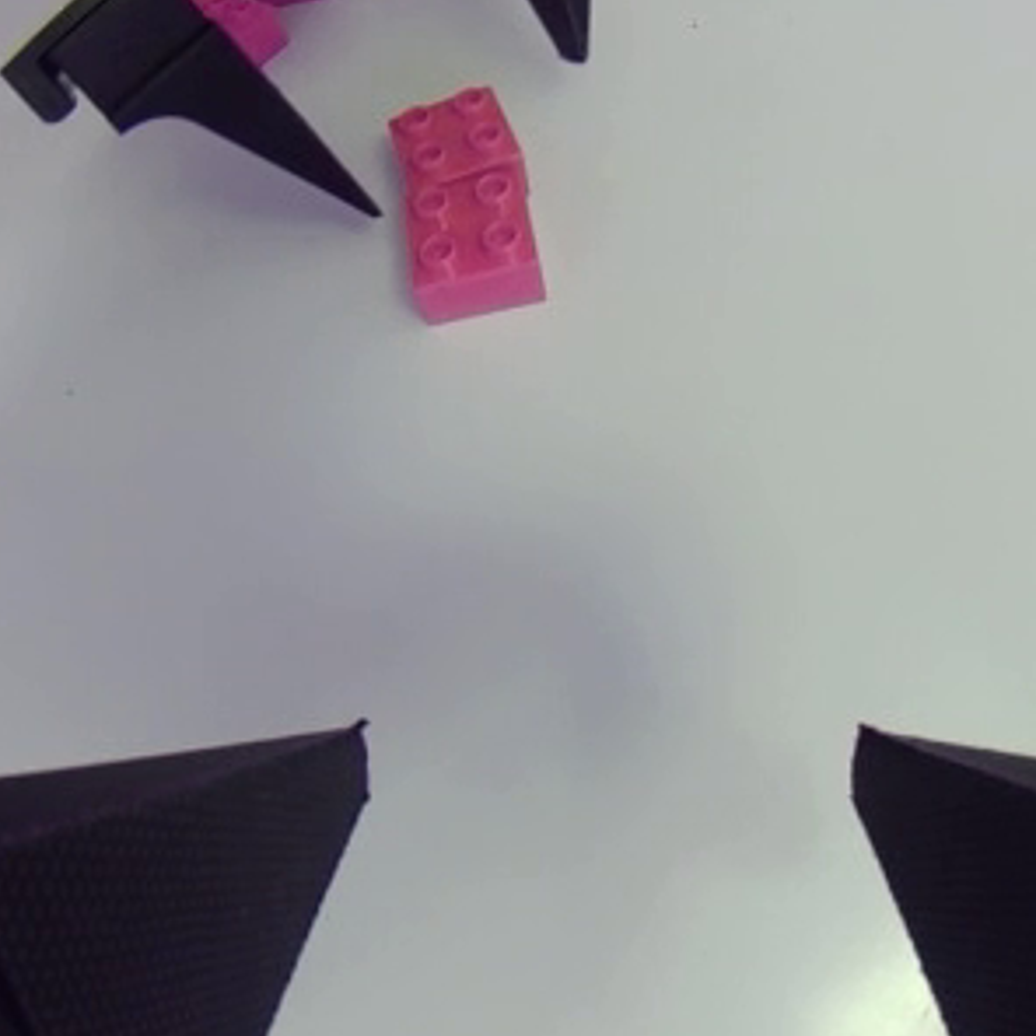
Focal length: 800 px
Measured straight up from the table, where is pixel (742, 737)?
Approximately 0.0 cm

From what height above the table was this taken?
Approximately 18.2 cm

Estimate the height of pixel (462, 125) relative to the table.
Approximately 2.0 cm

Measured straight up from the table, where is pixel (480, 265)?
Approximately 1.8 cm

